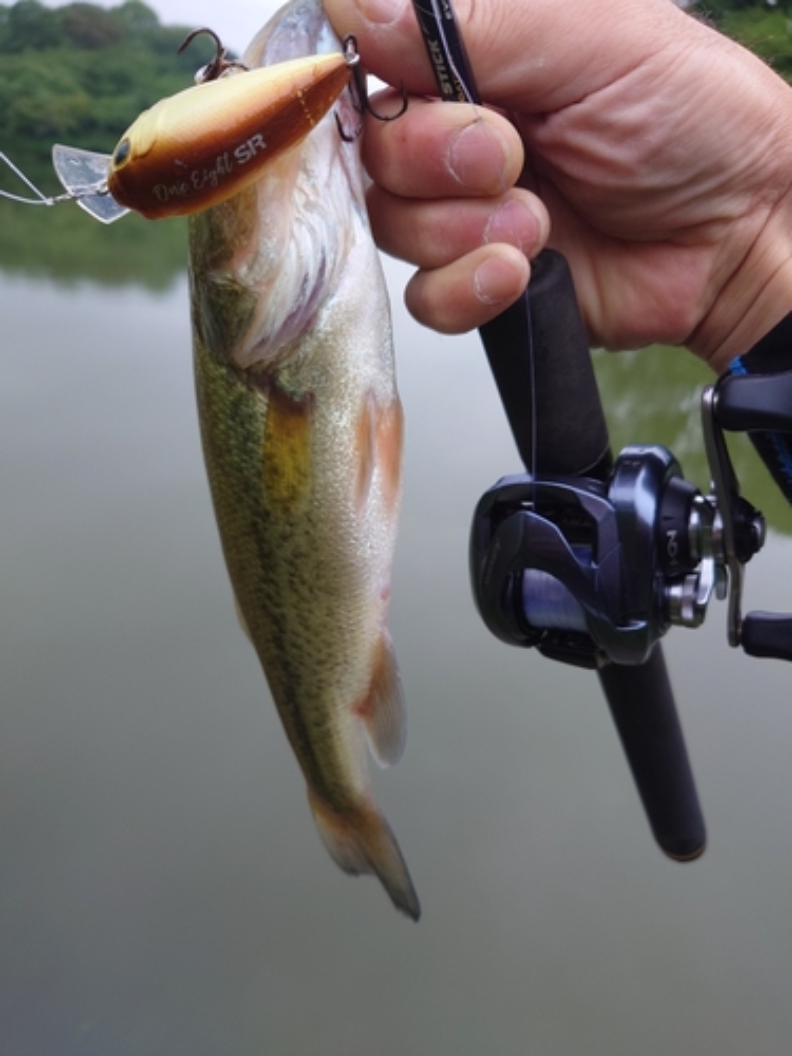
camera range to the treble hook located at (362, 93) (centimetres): 31.5
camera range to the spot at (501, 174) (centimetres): 32.9
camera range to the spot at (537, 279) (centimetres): 33.9
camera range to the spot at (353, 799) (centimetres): 37.4
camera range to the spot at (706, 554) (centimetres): 32.4
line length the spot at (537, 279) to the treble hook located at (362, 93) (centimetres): 6.5
